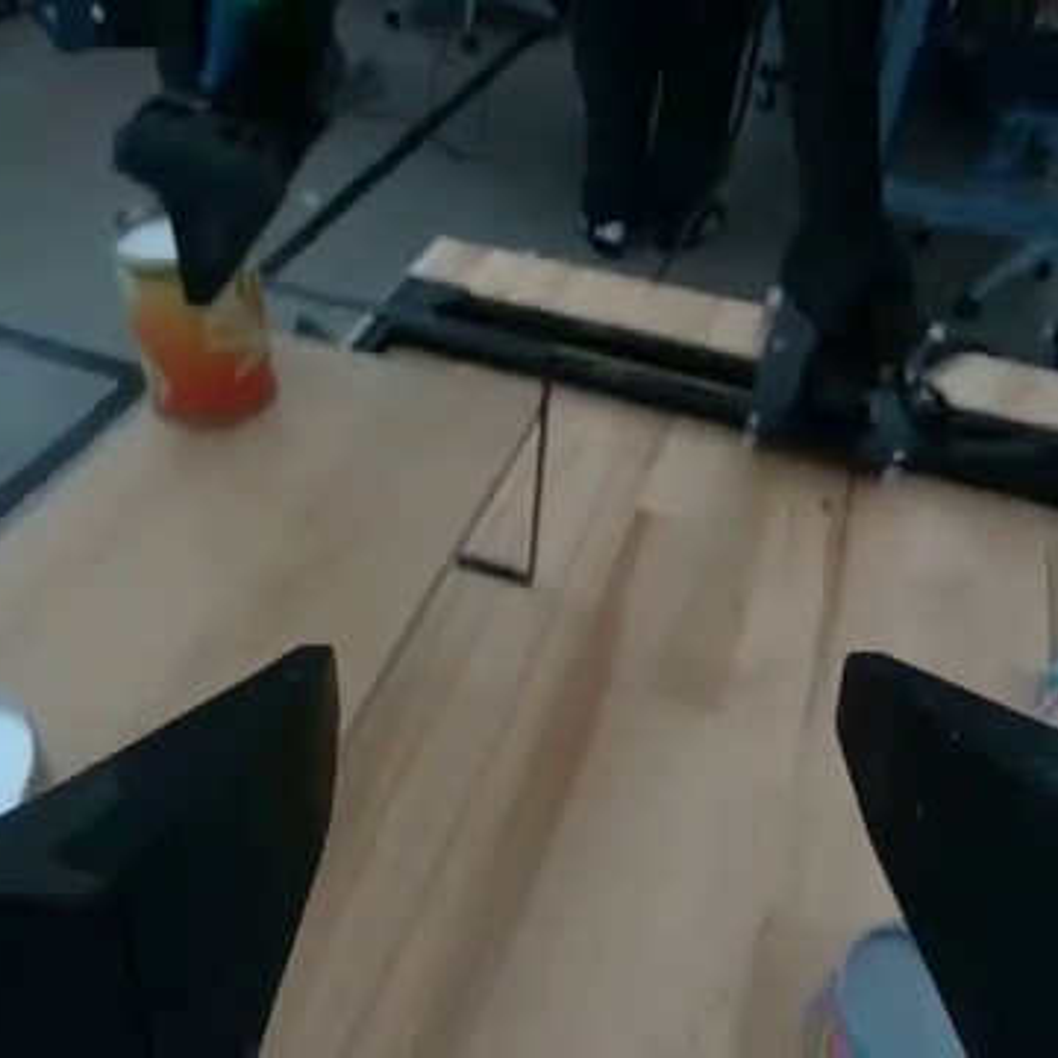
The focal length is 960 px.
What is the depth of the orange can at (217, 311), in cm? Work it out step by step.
True span ≈ 6.5 cm
Edges: (135, 330), (264, 301)
Span in pixels = √((264 - 135)² + (330 - 301)²) = 132 px
Distance = focal length · true span / span in pixels = 960 · 6.5 / 132 = 47.3 cm
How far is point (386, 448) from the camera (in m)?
0.49
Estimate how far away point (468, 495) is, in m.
0.47
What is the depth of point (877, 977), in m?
0.41
